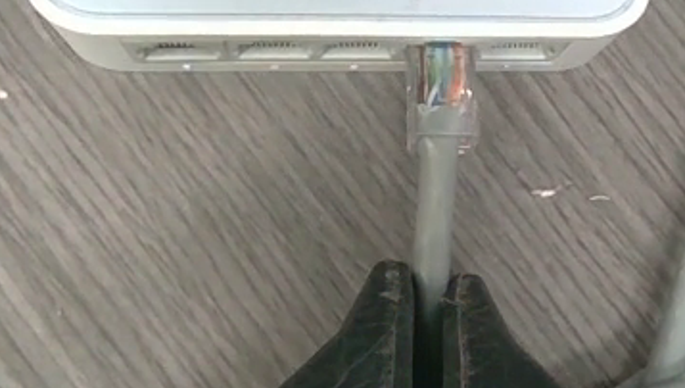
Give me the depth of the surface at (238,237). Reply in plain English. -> 15.2 centimetres from the camera.
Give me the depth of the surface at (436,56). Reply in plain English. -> 13.8 centimetres from the camera.
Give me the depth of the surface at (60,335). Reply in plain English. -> 14.9 centimetres from the camera.
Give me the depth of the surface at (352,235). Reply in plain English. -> 15.3 centimetres from the camera.
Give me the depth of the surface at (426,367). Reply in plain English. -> 9.7 centimetres from the camera.
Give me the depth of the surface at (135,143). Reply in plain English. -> 15.4 centimetres from the camera.
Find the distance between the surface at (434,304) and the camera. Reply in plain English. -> The depth is 12.8 centimetres.
